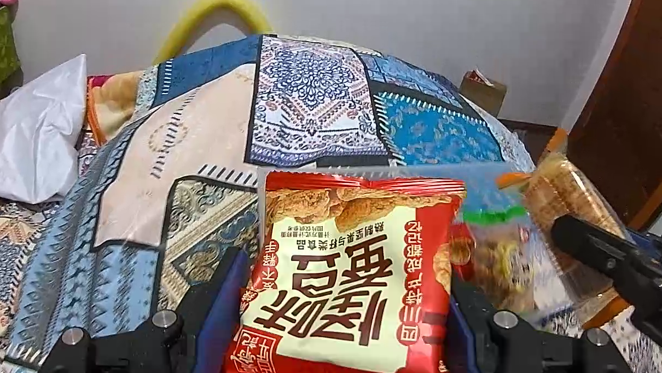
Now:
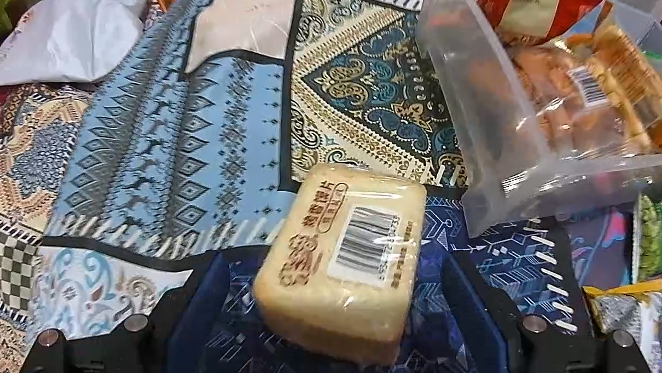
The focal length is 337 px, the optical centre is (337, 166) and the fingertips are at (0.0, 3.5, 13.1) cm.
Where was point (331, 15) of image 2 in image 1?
[197, 205]
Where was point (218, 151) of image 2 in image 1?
[112, 319]
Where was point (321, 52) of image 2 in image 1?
[188, 239]
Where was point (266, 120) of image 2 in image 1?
[141, 301]
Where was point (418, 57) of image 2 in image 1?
[258, 243]
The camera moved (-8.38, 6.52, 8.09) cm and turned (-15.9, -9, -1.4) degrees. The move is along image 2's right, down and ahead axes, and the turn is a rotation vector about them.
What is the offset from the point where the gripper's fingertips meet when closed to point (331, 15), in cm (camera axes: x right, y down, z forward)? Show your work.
In image 1: (197, 205)
Lens distortion: too large to triangulate
Depth by eye ~ 24.8 cm
Right of the camera ~ -0.4 cm
Down from the camera ~ -12.0 cm
Offset = (right, down, depth) - fingertips = (-0.4, -12.0, 24.8) - (0.0, 3.5, 13.1) = (-0.4, -15.5, 11.7) cm
Would closing now pinch that exact spot? no
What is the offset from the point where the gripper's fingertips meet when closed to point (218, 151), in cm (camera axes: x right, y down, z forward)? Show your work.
In image 1: (112, 319)
Lens distortion: too large to triangulate
Depth by eye ~ 18.8 cm
Right of the camera ~ -6.9 cm
Down from the camera ~ -0.9 cm
Offset = (right, down, depth) - fingertips = (-6.9, -0.9, 18.8) - (0.0, 3.5, 13.1) = (-6.9, -4.4, 5.7) cm
Would closing now pinch that exact spot? no
